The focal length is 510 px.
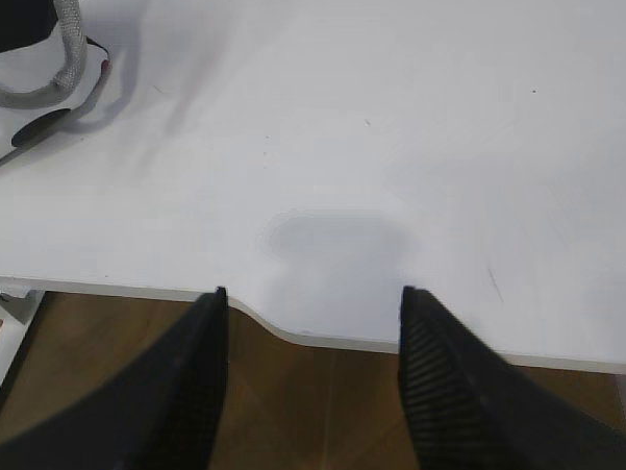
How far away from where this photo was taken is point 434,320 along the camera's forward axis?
3.97 inches

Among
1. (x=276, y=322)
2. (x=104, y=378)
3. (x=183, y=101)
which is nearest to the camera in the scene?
(x=276, y=322)

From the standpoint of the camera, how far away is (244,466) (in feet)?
3.424

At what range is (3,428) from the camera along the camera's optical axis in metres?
1.106

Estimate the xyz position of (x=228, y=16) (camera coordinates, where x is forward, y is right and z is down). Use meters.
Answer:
(0.531, -0.088, -0.229)

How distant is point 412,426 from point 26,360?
129.6cm

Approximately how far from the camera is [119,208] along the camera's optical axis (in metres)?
0.395

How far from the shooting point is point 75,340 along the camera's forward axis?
3.974 ft

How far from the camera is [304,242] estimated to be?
0.369m

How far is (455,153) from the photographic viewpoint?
0.410m

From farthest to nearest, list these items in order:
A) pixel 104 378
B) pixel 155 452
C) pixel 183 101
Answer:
1. pixel 104 378
2. pixel 183 101
3. pixel 155 452

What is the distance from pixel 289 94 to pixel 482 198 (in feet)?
0.641

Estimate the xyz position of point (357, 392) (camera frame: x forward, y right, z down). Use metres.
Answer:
(1.109, 0.096, 0.336)

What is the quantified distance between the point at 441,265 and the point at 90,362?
3.451 ft

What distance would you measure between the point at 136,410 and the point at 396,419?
42.59 inches

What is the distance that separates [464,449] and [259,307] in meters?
0.269

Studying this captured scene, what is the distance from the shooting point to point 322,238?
14.56 inches

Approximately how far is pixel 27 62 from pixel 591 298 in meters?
0.420

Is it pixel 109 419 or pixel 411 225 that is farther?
pixel 411 225

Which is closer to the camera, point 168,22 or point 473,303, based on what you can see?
point 473,303

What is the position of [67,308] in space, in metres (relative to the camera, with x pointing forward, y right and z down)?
(1.260, -0.596, 0.179)

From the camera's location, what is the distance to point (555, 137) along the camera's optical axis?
41.5 cm

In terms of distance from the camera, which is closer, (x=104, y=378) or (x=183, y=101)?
(x=183, y=101)
